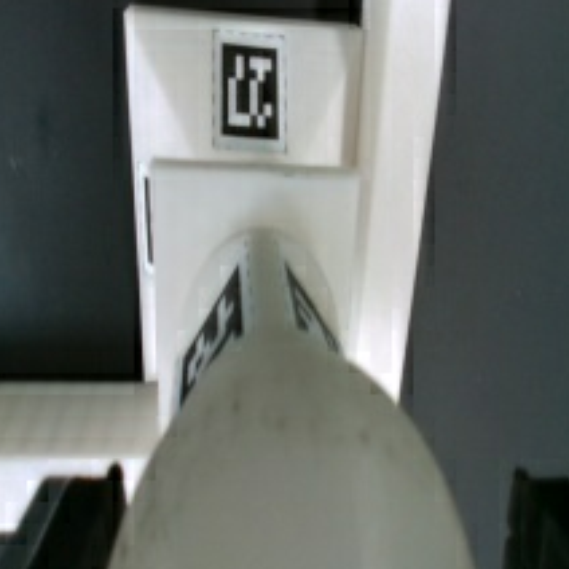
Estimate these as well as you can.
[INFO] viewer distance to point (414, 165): 0.15 metres
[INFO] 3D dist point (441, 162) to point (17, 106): 0.17 metres
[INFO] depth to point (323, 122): 0.16 metres
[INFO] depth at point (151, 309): 0.17 metres
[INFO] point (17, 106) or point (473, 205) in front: Point (17, 106)
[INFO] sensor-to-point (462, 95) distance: 0.18 metres
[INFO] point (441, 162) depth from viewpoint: 0.19 metres
